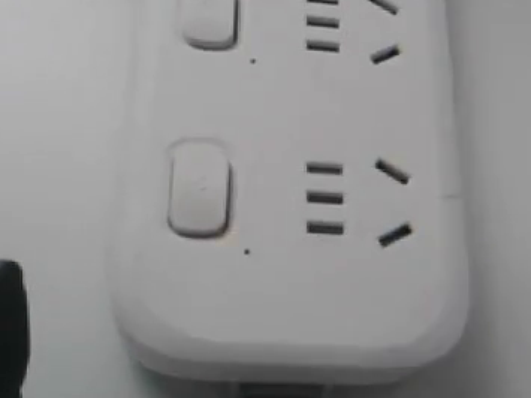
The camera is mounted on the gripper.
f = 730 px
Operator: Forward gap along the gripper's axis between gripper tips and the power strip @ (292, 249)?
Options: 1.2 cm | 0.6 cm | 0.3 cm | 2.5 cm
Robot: 2.5 cm
